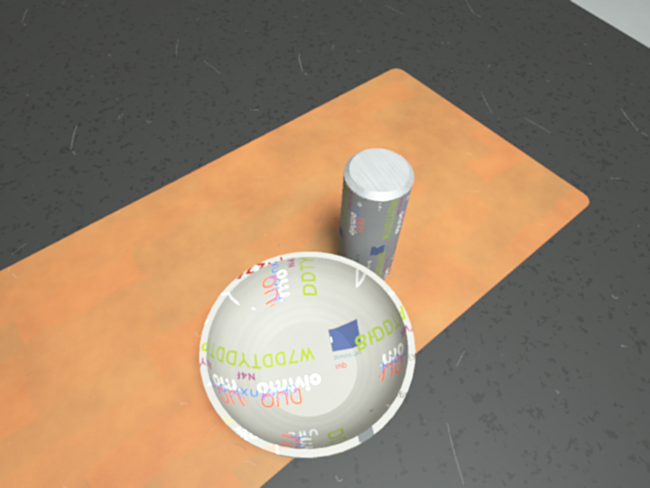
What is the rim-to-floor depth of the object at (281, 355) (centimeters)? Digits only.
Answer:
5.5
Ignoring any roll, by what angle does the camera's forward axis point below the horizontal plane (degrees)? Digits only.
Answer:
55
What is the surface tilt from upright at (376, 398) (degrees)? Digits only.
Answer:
39
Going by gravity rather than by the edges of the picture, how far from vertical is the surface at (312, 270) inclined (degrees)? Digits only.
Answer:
19
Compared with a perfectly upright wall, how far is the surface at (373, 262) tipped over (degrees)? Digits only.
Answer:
0
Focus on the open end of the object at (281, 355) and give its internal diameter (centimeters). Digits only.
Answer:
15.1
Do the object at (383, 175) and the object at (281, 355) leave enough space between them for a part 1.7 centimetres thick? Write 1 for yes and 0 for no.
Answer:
0
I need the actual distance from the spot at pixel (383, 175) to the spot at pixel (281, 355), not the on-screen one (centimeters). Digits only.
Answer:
17.7
